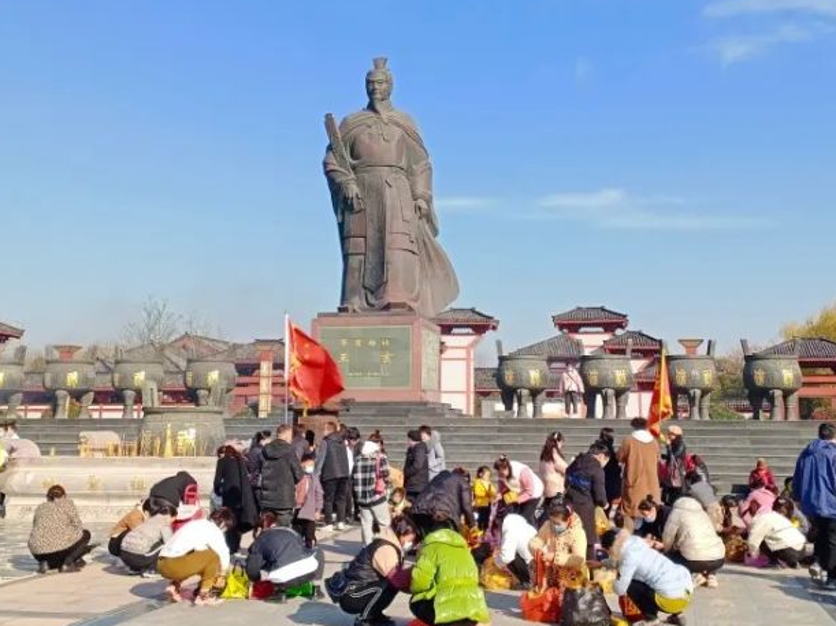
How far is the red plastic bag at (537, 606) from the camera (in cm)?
735.9
